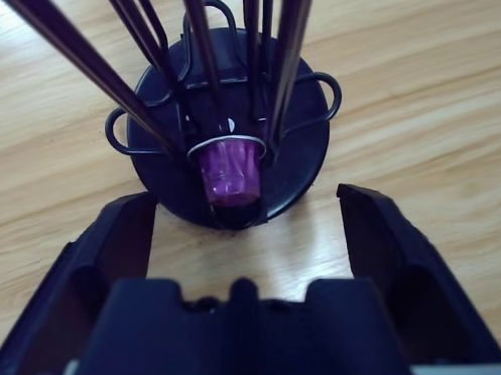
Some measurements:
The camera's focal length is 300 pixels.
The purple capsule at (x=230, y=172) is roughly 2.6 centimeters across.
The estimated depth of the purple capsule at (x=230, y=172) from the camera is 12.9 centimeters.
